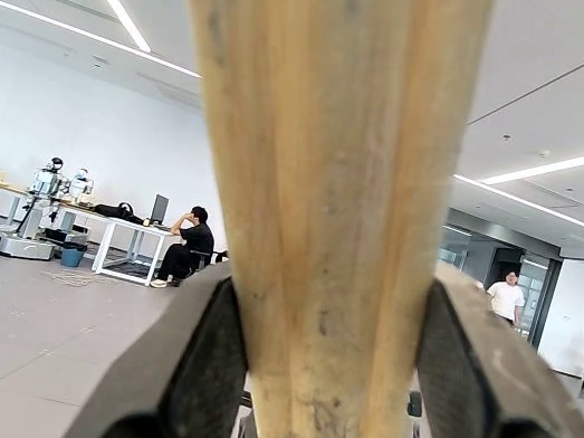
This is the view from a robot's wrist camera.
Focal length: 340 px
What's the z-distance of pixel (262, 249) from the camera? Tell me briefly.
The distance between the lens and pixel (262, 249) is 6.9 cm.
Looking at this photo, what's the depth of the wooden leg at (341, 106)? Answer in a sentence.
The distance between the camera and the wooden leg at (341, 106) comes out to 5.7 cm.
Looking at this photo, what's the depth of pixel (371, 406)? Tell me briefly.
The depth of pixel (371, 406) is 8.1 cm.
